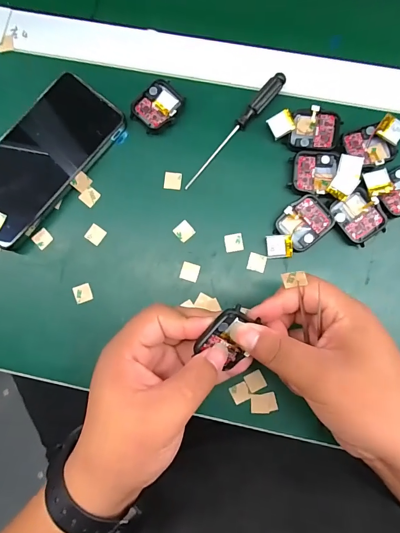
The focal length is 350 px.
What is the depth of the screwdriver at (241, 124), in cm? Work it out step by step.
Opposite edges: (283, 74), (185, 189)
Real span parallel to the image plane ≈ 13.7 cm
Apparent span = √((283 − 185)² + (189 − 74)²) = 151 px
Depth = focal length × real span ÷ apparent span = 350 × 13.7 ÷ 151 = 31.8 cm
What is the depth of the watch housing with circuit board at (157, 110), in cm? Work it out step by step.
Opposite edges: (168, 82), (132, 118)
Real span parallel to the image plane ≈ 4.7 cm
Apparent span = √((168 − 132)² + (118 − 82)²) = 51 px
Depth = focal length × real span ÷ apparent span = 350 × 4.7 ÷ 51 = 32.3 cm
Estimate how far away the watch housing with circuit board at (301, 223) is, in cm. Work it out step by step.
Opposite edges: (277, 233), (316, 198)
Real span parallel to the image plane ≈ 4.6 cm
Apparent span = √((316 − 277)² + (233 − 198)²) = 52 px
Depth = focal length × real span ÷ apparent span = 350 × 4.6 ÷ 52 = 31.0 cm
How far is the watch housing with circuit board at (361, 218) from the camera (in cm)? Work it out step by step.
Opposite edges: (333, 203), (363, 245)
Real span parallel to the image plane ≈ 4.5 cm
Apparent span = √((363 − 333)² + (245 − 203)²) = 52 px
Depth = focal length × real span ÷ apparent span = 350 × 4.5 ÷ 52 = 30.3 cm
